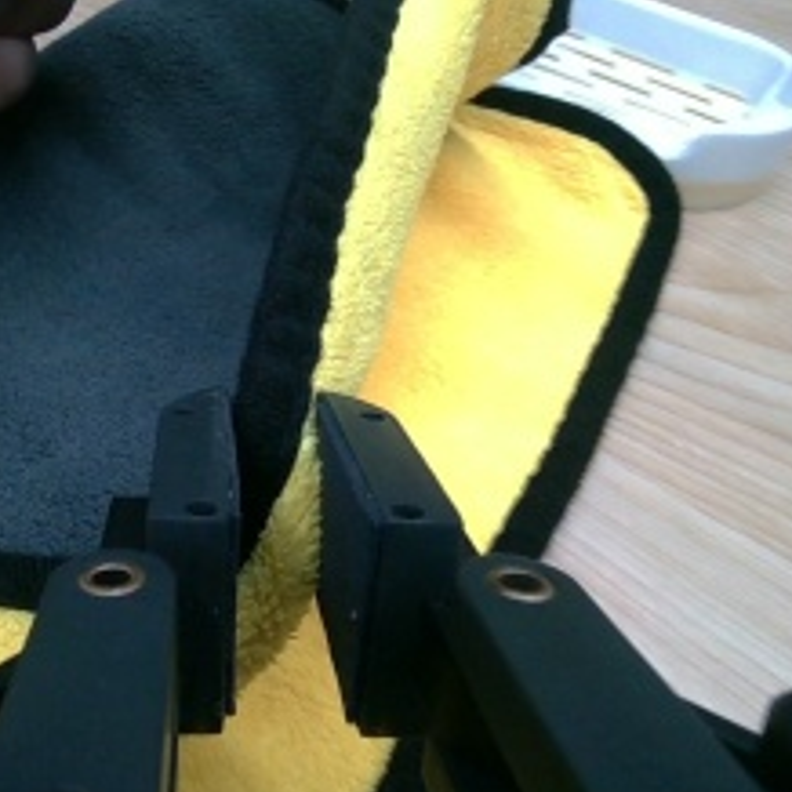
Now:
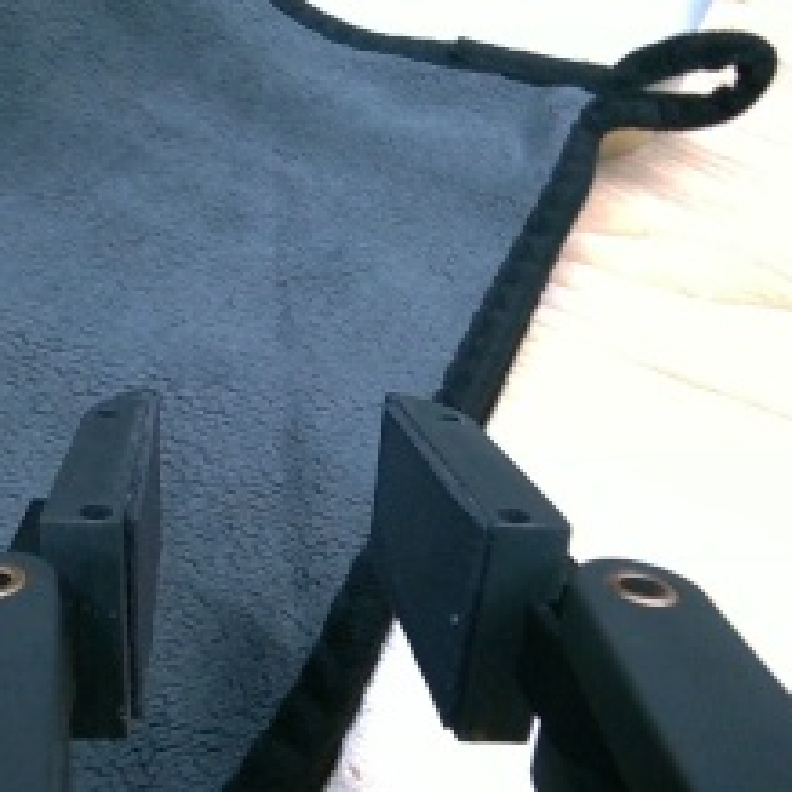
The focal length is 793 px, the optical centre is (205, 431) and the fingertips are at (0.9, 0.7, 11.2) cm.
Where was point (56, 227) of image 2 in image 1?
[166, 260]
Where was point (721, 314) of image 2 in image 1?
out of view
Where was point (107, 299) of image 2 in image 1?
[214, 326]
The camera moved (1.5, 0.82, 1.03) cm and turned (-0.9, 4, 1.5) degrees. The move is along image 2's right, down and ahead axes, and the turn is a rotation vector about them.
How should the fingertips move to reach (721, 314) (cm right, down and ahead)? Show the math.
In image 1: out of view, so can't triangulate
Depth ~ 19.4 cm
Right of the camera = (x - centre x) * depth / focal length = (721 - 205) * 19.4 / 793 = 12.6 cm
Down from the camera = (y - centre y) * depth / focal length = (314 - 431) * 19.4 / 793 = -2.9 cm
From the fingertips = (right, down, depth) - fingertips = (12.6, -2.9, 19.4) - (0.9, 0.7, 11.2) = (11.7, -3.6, 8.2) cm
Is that point where the fingertips would close? no
